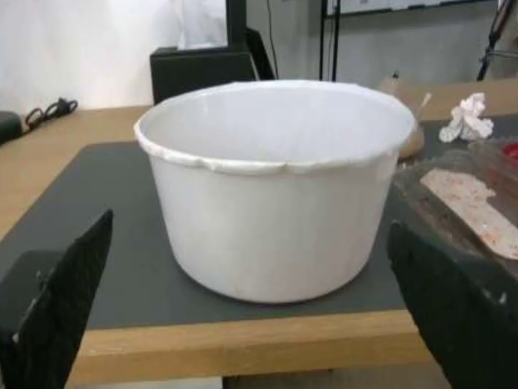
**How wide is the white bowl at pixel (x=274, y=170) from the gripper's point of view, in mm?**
176 mm

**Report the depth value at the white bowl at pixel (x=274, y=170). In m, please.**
0.23 m

